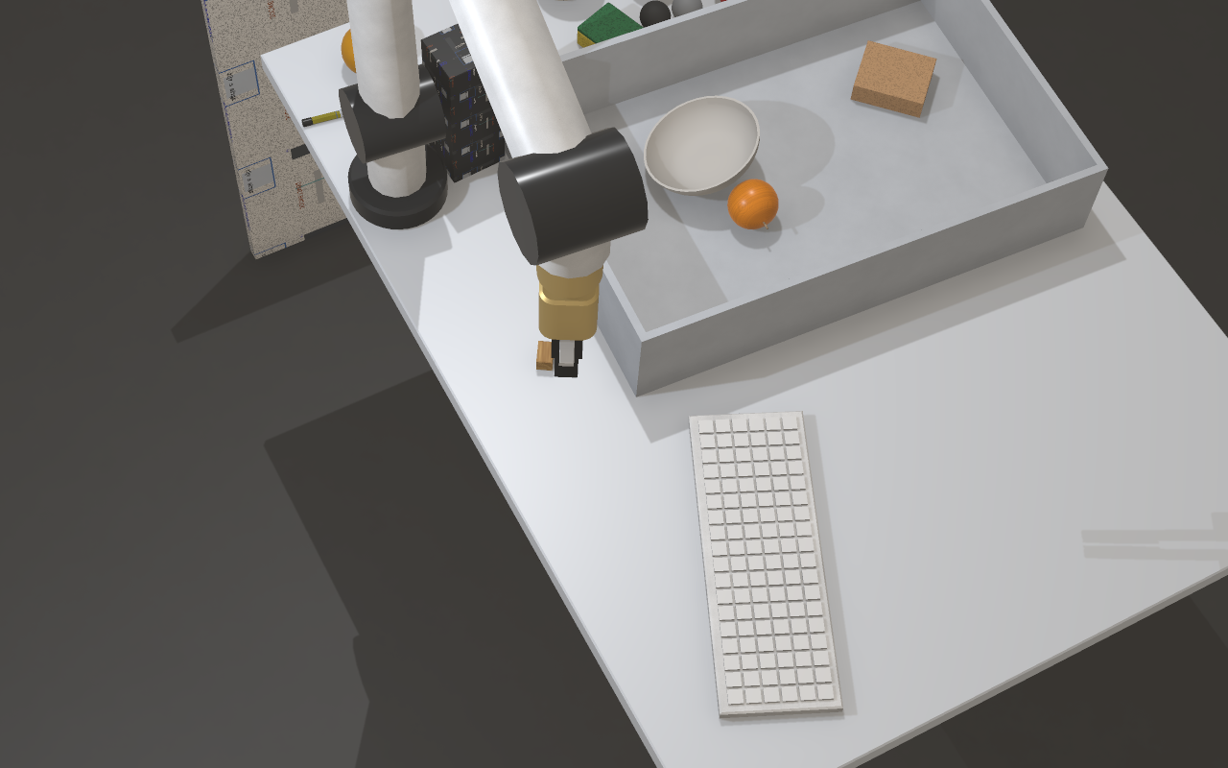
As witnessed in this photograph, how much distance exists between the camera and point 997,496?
226.4 centimetres

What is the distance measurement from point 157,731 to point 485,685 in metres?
0.459

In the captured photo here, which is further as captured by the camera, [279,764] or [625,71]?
[279,764]

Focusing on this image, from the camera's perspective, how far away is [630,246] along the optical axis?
2412 millimetres

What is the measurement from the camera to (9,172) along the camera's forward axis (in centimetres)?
328.5

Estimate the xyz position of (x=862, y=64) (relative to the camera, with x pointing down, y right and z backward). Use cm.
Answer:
(-39.8, 31.1, -253.0)

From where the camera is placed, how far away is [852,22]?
259.9 cm

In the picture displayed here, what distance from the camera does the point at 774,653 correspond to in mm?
2142

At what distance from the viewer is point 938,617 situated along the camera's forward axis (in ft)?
7.171

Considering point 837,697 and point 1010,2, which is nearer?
point 837,697

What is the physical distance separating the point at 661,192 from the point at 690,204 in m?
0.038

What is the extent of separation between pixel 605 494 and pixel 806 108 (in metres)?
0.599

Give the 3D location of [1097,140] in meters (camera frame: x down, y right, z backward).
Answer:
(-0.410, 0.813, -3.412)

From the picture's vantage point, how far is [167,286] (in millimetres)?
3186

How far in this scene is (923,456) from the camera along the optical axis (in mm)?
2286

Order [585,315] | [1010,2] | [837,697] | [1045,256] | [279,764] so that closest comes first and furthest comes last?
1. [585,315]
2. [837,697]
3. [1045,256]
4. [279,764]
5. [1010,2]

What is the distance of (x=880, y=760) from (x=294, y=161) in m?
1.238
